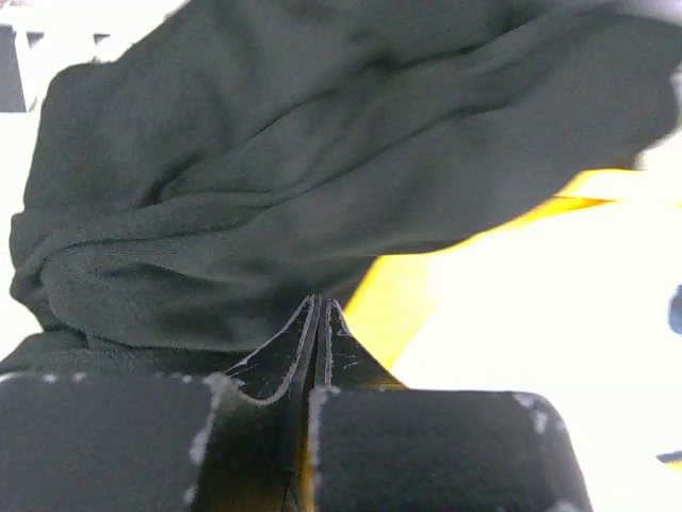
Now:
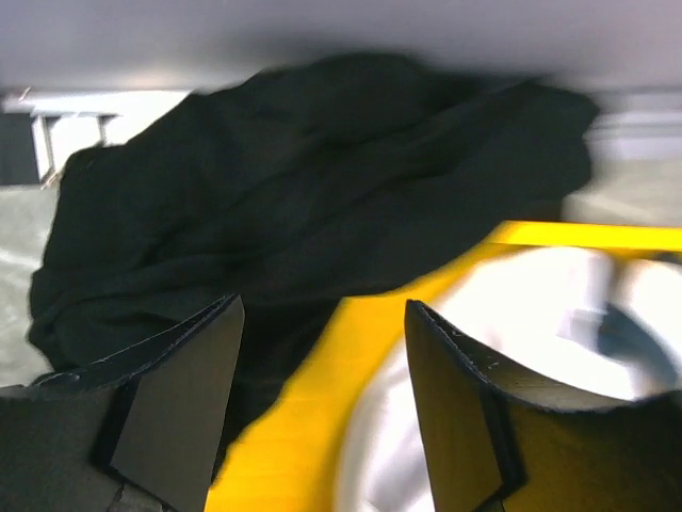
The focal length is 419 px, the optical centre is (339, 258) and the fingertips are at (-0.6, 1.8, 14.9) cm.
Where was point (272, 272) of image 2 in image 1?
[304, 219]
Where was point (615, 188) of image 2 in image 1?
out of view
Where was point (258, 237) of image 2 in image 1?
[287, 174]
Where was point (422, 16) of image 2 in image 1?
out of view
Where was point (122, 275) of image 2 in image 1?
[118, 216]
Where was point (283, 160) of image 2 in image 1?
[323, 74]
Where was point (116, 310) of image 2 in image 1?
[113, 259]
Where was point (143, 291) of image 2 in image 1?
[145, 237]
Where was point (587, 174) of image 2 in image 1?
[673, 118]
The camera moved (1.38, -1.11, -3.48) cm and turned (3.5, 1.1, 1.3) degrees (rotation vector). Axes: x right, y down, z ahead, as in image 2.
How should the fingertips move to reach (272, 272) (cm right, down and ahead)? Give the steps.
Same point in image 1: (304, 219)
Lens distortion: small
Corrected for the turn = (304, 219) rotated by (-3.5, -1.1, -1.3) degrees = (295, 246)
Disparity in y = 246 − 272 = -26 px
Pixels from centre = 246 − 258 = -12 px
Depth = (focal length × move down − pixels from centre × move ahead) / disparity = (419 × (-1.11) − (-12) × (-3.48)) / (-26) = (-465.09 − 41.76) / (-26) = -506.85 / (-26) = 19.5 cm
Right of the camera = (x − centre x) × depth / focal length = (272 − 339) × 19.5 / 419 = -3.1 cm
Down from the camera = (y − centre y) × depth / focal length = (272 − 258) × 19.5 / 419 = 0.7 cm
From the fingertips = (right, down, depth) − fingertips = (-3.1, 0.7, 19.5) − (-0.6, 1.8, 14.9) = (-2.5, -1.1, 4.6) cm
Is that point where the fingertips would close? no
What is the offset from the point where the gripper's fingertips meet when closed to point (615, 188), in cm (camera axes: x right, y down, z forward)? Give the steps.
Same point in image 1: out of view, so can't triangulate
Depth by eye ≈ 29.3 cm
Right of the camera ≈ 19.6 cm
Down from the camera ≈ -5.0 cm
From the fingertips = (right, down, depth) − fingertips = (19.6, -5.0, 29.3) − (-0.6, 1.8, 14.9) = (20.2, -6.8, 14.4) cm
Is that point where the fingertips would close? no
